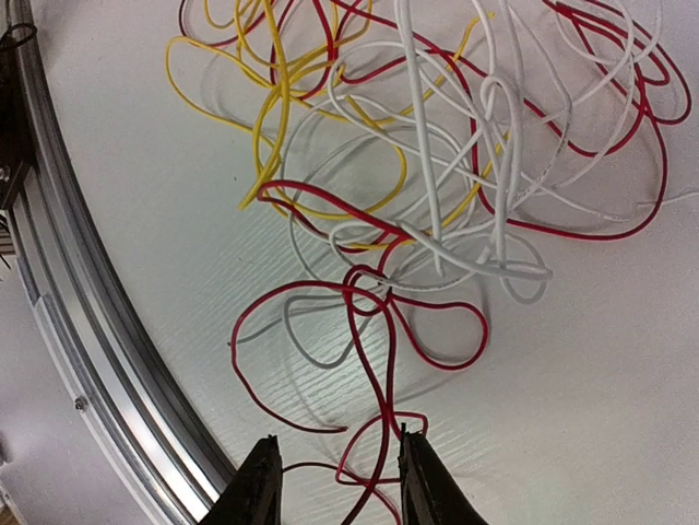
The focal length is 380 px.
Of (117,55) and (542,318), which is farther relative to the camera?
(117,55)

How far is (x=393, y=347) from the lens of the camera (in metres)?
0.15

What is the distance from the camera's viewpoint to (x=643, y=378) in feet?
0.40

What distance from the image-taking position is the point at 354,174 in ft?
0.51

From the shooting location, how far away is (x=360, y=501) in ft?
0.54

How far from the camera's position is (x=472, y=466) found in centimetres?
14.7

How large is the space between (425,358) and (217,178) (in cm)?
12.7

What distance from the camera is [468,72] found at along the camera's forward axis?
0.14 metres

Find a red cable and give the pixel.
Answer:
(377, 361)

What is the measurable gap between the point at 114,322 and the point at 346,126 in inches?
6.85

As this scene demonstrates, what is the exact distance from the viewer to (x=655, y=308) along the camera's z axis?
0.12 meters

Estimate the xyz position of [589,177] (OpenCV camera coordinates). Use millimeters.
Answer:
(98, -34, 124)

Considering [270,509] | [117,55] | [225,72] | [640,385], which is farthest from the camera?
[117,55]

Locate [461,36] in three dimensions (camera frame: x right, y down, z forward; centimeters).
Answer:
(5.1, -9.6, 13.5)

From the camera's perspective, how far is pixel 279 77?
0.16 m

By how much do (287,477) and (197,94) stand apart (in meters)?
0.18

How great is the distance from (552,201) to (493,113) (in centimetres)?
4.2

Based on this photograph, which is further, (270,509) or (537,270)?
(537,270)
